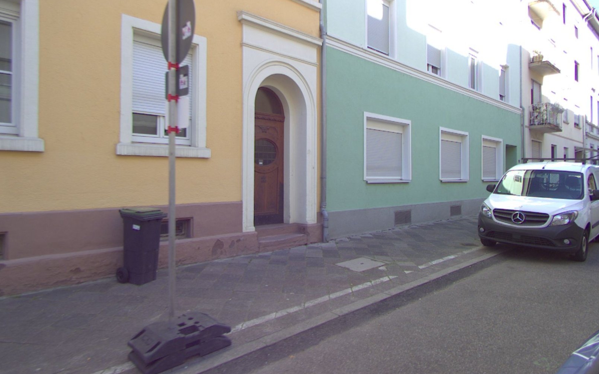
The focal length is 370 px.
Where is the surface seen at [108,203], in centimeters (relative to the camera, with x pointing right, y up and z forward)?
(-262, -21, 501)

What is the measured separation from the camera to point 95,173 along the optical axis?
16.0ft

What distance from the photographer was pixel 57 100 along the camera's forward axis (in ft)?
15.0

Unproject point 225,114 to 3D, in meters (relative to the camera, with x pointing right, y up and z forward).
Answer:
(-1.27, 1.20, 6.28)

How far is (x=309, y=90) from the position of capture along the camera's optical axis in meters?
7.63

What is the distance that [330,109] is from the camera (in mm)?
8106

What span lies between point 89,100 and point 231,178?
8.04 feet

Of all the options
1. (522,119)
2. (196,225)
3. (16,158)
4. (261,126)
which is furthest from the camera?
(522,119)

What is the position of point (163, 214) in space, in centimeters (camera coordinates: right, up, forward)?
(-184, -35, 497)

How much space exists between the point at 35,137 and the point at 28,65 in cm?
85

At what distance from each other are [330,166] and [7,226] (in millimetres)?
5731

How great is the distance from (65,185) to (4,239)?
862mm

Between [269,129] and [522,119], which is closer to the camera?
[269,129]

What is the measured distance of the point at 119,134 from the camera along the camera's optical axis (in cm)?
804

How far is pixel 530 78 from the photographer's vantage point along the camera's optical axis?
17798 mm

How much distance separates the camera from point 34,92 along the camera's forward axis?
4388 mm

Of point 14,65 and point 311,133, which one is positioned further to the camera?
point 311,133

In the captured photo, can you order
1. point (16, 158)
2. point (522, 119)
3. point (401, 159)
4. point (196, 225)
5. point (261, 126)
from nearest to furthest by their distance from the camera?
point (16, 158), point (196, 225), point (261, 126), point (401, 159), point (522, 119)

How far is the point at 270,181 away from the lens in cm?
769

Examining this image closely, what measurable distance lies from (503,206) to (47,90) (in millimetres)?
7685

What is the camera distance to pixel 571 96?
922 inches

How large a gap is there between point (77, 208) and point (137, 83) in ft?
6.35

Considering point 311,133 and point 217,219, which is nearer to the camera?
point 217,219
